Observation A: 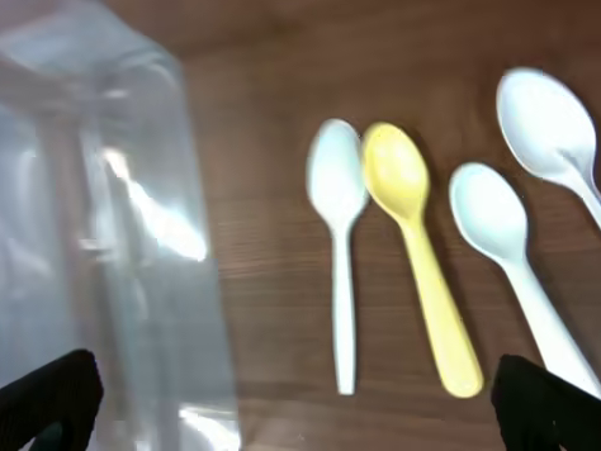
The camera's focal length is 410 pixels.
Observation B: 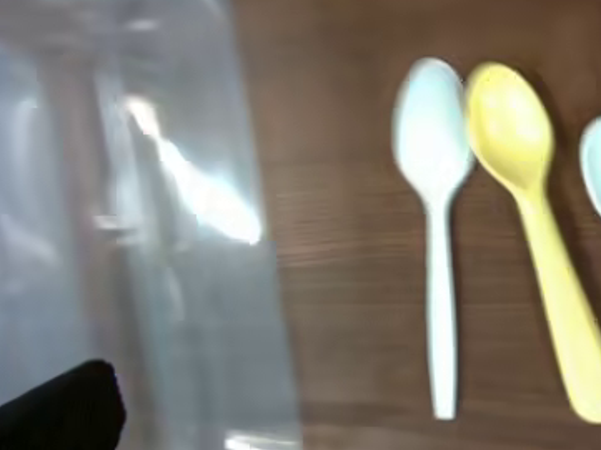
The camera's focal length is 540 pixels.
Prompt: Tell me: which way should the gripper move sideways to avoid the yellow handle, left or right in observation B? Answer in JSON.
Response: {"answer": "left"}

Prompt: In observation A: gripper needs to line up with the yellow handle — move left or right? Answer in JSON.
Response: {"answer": "right"}

